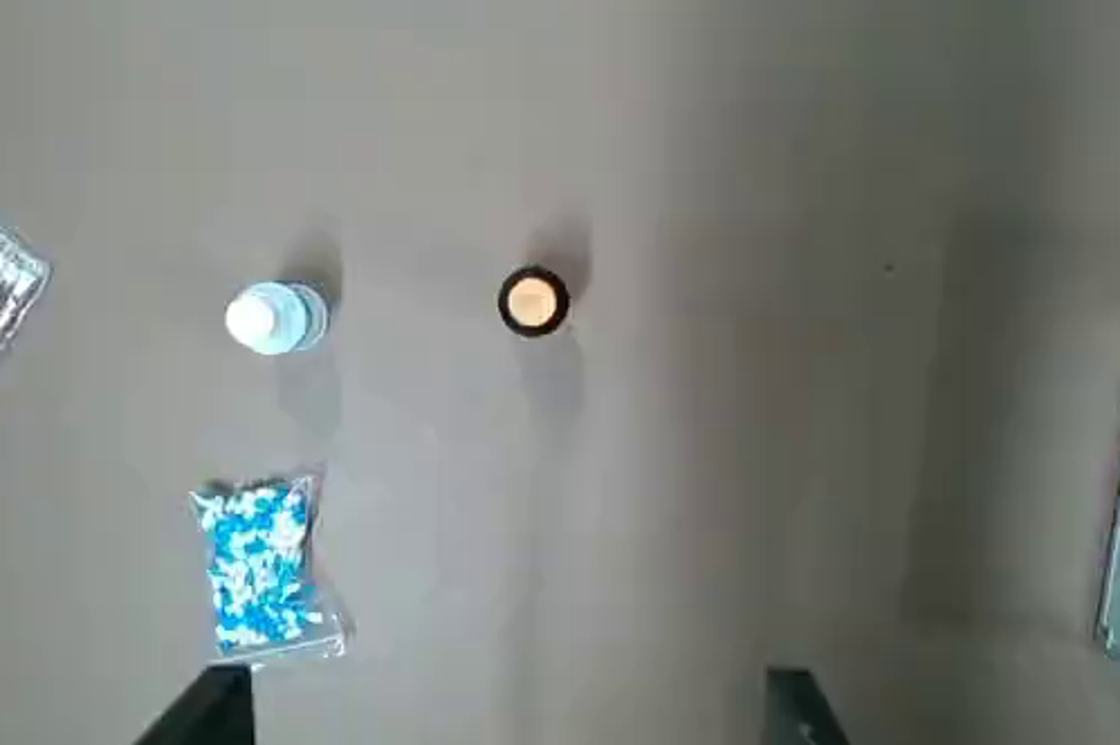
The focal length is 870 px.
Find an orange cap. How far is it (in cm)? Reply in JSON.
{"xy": [535, 299], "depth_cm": 52.4}
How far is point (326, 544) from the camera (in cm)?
63.4
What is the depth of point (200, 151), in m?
0.60
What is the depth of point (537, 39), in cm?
59.9
